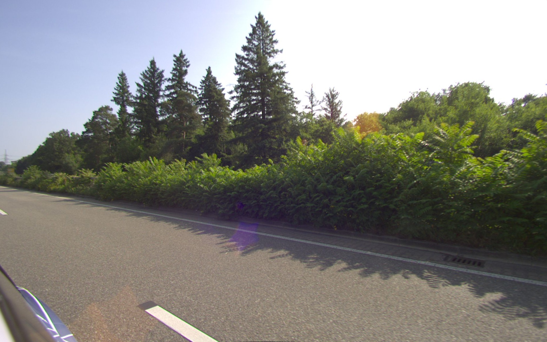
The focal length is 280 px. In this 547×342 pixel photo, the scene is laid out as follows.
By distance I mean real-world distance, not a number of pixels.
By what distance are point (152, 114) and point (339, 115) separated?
148 feet

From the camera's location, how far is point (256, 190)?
29.3ft

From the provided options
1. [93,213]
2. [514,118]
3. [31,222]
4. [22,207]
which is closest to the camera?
[31,222]

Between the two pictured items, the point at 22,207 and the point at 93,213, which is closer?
the point at 93,213

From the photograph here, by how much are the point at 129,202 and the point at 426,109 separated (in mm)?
40328

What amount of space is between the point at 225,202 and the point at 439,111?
143 feet

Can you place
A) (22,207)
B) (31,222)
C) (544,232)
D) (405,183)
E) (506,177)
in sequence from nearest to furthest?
(544,232), (506,177), (405,183), (31,222), (22,207)

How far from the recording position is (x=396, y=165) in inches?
266

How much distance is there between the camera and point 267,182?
28.2ft

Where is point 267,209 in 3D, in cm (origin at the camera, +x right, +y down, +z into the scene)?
(-4, 113, 830)

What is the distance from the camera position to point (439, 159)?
250 inches

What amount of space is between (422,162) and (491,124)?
24092mm

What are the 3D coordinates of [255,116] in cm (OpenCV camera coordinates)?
(-233, -864, 4743)

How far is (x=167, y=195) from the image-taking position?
11.6 metres

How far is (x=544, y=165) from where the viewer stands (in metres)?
4.72

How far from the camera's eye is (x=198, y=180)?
35.2 feet

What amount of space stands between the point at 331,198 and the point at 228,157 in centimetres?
5050

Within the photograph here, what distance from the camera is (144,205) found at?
518 inches

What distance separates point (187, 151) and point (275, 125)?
1022 inches

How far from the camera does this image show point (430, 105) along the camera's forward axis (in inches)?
1707

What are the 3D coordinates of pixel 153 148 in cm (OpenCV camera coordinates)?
(-2454, -454, 6028)

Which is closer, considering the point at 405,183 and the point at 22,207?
the point at 405,183

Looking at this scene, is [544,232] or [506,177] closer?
[544,232]
